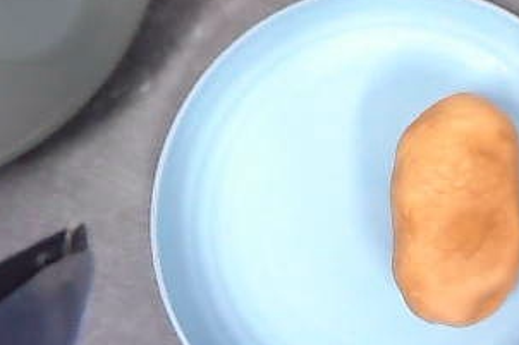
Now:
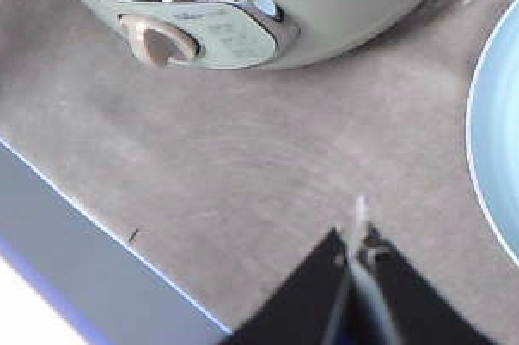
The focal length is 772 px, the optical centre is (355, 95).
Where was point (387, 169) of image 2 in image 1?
hidden
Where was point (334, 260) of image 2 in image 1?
on the gripper
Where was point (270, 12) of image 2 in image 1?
out of view
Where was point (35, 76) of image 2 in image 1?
out of view
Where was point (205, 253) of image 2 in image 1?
out of view
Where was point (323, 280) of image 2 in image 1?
on the gripper
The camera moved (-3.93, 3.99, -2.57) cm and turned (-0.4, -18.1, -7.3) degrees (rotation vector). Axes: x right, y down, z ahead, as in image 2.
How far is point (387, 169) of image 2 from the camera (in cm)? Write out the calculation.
In image 1: hidden, so can't triangulate
Depth by eye ≈ 40.1 cm
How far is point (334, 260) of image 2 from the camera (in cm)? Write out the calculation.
In image 1: it moves with the camera, so can't triangulate
Depth by eye ≈ 11.4 cm
